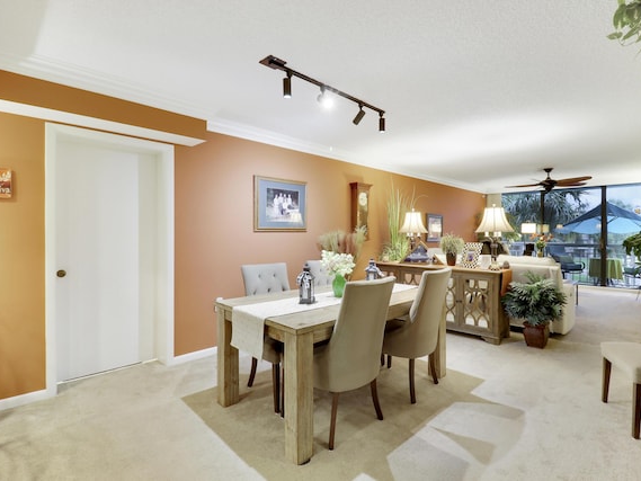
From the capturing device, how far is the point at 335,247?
451 cm

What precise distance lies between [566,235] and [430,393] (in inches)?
291

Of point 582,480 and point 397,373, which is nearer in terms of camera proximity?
point 582,480

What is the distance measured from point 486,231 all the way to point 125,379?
3.97 meters

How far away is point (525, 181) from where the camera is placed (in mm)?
7617

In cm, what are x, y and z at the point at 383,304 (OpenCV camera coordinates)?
(40, 41, 217)

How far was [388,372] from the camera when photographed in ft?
10.4

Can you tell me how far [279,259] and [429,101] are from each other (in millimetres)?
2427

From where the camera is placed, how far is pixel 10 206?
8.34 feet

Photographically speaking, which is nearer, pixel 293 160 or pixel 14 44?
pixel 14 44

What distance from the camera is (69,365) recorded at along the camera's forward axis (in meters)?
3.03

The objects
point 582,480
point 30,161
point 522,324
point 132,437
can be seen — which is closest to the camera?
point 582,480

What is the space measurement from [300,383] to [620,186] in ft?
29.5

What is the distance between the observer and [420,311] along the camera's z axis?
8.30ft

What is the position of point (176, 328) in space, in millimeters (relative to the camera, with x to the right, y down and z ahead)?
(-1419, 866, 3407)

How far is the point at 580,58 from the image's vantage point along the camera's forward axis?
7.55 ft

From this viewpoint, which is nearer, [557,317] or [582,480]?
[582,480]

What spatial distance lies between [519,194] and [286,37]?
852 centimetres

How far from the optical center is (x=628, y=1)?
4.95 feet

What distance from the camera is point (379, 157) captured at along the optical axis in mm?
5384

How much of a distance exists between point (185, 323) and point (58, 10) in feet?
8.58

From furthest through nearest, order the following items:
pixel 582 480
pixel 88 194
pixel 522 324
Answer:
pixel 522 324 > pixel 88 194 > pixel 582 480

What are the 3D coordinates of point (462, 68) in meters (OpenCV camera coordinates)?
(1.04, -1.27, 2.48)
